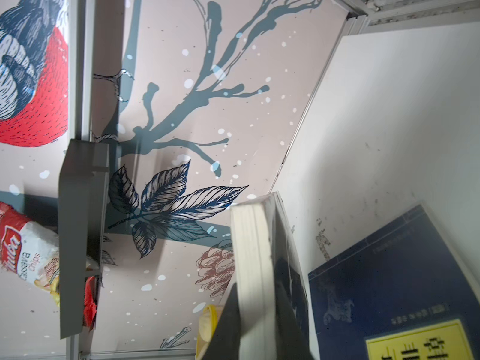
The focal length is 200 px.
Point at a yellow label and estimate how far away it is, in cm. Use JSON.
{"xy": [437, 341], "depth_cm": 14.8}
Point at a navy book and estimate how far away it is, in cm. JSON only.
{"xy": [397, 308], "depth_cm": 18.3}
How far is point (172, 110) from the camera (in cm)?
43.4
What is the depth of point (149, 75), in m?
0.40
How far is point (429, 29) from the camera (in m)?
0.23
